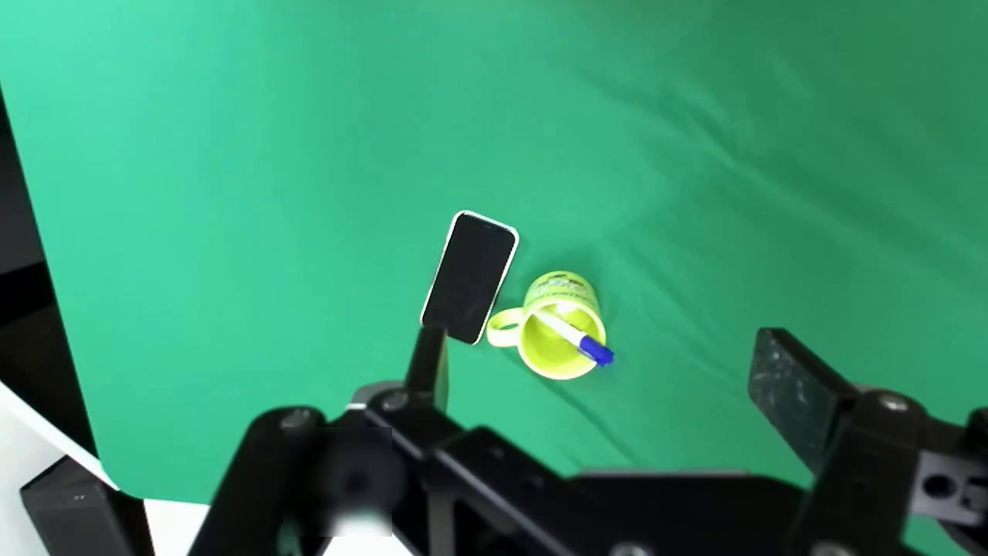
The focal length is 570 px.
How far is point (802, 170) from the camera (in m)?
0.571
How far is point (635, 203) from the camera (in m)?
0.599
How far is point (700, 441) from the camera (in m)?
0.680
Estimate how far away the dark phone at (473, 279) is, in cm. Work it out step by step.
Physical span ≈ 7.2 cm
Edges: (438, 266), (498, 289)
Span in pixels = √((498 − 438)² + (289 − 266)²) = 64 px
Distance = focal length × physical span ÷ span in pixels = 570 × 7.2 ÷ 64 = 64.1 cm
